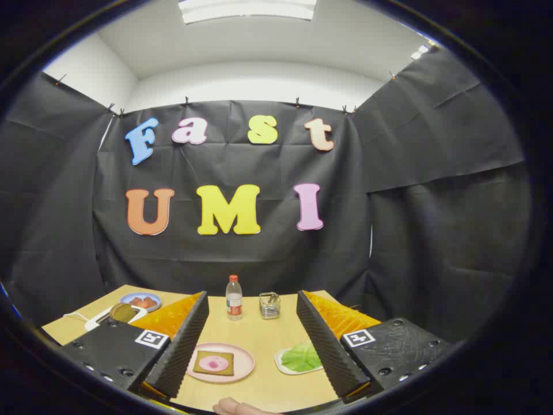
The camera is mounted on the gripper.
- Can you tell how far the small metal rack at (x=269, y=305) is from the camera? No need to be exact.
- Roughly 0.66 metres from the viewpoint.
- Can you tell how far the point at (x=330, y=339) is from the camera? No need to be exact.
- Roughly 0.07 metres from the viewpoint.
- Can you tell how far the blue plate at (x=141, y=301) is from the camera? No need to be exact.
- Roughly 0.56 metres from the viewpoint.
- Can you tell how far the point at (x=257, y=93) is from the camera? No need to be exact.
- Roughly 1.13 metres from the viewpoint.
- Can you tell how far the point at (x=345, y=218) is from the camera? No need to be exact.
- Roughly 1.12 metres from the viewpoint.
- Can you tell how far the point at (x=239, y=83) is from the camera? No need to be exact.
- Roughly 1.12 metres from the viewpoint.
